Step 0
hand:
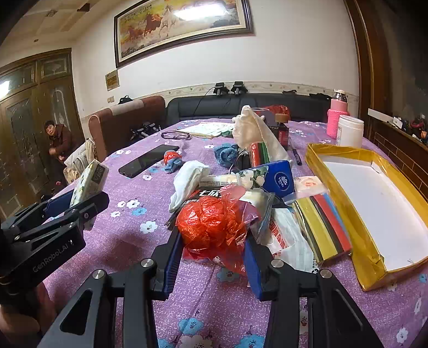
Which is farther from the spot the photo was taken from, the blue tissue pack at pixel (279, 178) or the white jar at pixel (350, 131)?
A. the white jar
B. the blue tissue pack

A

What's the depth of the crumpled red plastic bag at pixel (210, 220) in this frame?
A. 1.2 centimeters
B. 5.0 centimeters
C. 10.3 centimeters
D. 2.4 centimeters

C

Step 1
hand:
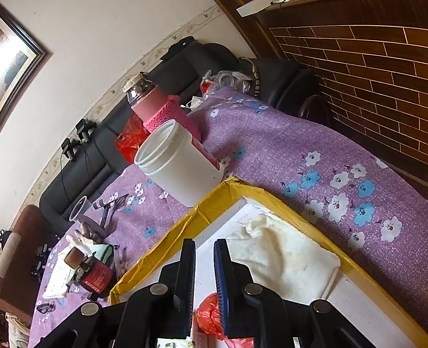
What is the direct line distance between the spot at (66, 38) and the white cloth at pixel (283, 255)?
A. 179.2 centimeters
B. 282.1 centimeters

A

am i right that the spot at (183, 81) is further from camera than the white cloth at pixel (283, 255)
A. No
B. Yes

B

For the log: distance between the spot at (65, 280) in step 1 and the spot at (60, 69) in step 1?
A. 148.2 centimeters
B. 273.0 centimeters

A

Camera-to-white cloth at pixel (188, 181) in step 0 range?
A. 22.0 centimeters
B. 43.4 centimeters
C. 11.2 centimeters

A

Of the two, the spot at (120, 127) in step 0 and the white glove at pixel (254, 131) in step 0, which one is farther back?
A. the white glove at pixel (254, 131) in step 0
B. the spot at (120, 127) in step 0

B

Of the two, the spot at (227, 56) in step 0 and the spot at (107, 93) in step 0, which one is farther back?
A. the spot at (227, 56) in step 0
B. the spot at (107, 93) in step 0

B

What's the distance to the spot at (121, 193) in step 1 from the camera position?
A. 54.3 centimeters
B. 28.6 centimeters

A

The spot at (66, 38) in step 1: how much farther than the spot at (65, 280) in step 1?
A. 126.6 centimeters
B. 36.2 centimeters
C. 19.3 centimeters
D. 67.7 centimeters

D

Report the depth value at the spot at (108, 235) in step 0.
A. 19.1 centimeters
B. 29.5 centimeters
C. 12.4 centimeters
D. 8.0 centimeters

A

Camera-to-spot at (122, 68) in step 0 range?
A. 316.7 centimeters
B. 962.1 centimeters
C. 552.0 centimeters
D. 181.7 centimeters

D

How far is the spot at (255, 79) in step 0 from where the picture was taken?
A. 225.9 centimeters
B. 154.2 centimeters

B

